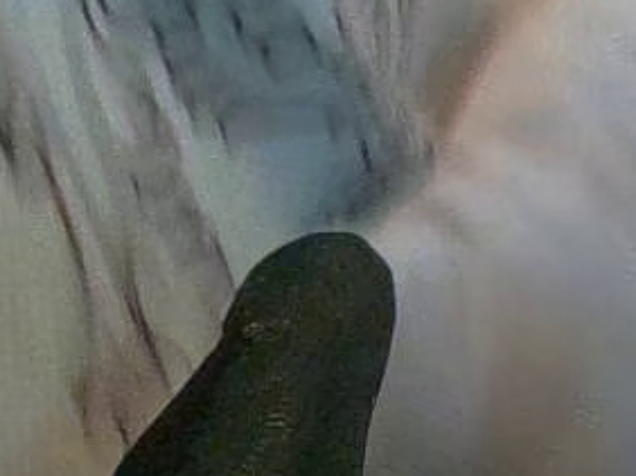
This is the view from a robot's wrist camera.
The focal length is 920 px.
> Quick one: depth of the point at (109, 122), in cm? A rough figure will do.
Roughly 13 centimetres from the viewpoint.
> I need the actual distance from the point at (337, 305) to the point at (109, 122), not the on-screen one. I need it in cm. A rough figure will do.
About 5 centimetres apart.
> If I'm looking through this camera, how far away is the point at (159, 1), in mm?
It's roughly 131 millimetres from the lens.
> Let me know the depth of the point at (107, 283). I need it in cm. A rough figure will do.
About 13 centimetres.
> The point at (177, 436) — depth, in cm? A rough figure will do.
About 7 centimetres from the camera.
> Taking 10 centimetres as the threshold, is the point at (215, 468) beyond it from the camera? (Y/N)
N
